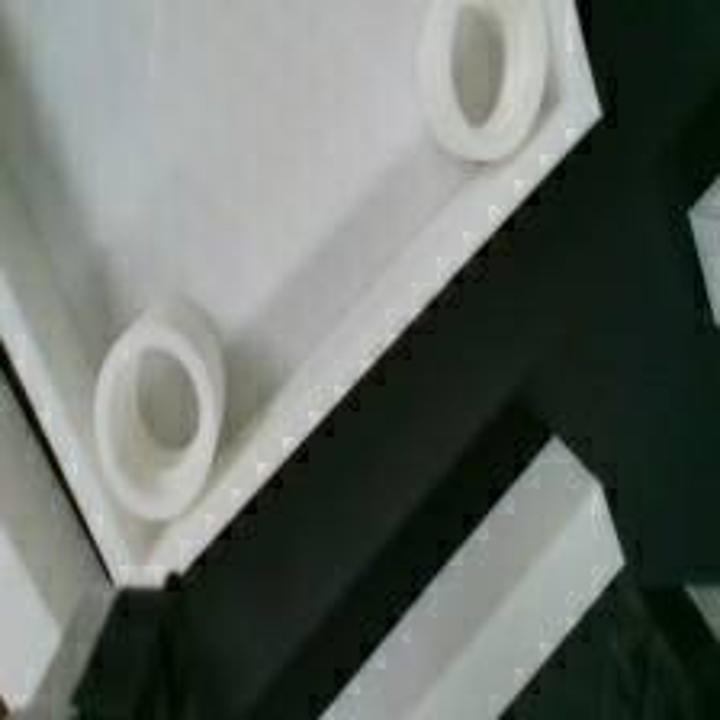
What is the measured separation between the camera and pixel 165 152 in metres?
0.162

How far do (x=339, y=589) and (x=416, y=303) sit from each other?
0.074 metres

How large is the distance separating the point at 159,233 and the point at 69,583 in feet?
0.221

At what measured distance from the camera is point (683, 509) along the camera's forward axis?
213 mm

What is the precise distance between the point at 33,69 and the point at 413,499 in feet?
0.483

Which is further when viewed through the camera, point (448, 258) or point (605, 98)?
point (605, 98)

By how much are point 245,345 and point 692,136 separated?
0.171m

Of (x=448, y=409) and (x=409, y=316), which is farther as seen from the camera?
(x=448, y=409)

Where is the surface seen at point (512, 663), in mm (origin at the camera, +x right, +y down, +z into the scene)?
(50, 59, 173)

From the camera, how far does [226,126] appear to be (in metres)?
0.164

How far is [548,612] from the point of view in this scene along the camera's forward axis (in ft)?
0.568

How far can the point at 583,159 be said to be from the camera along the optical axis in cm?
18.6

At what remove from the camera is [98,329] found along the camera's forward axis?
0.539 ft

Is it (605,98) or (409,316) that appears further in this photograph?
(605,98)

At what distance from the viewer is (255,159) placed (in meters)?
0.166

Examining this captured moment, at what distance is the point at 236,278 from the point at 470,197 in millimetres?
78

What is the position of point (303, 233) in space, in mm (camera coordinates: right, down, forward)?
(-21, -23, 172)

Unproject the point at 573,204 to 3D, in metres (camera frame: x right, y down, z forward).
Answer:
(0.077, -0.031, 0.187)

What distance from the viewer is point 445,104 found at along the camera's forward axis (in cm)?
15.0

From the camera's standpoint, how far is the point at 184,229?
0.542 feet

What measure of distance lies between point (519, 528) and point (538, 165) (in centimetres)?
7.4
